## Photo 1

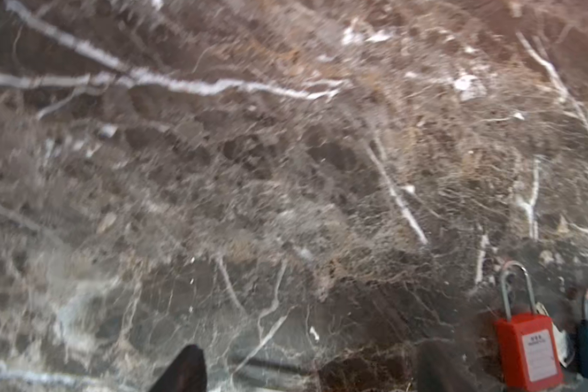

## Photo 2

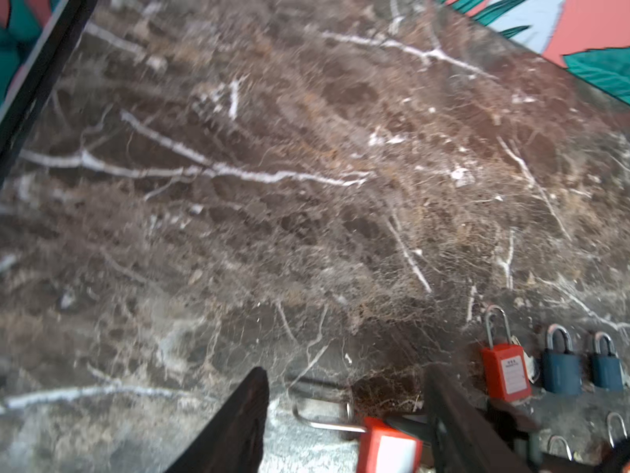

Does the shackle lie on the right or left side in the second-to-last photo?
right

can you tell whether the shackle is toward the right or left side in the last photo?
right

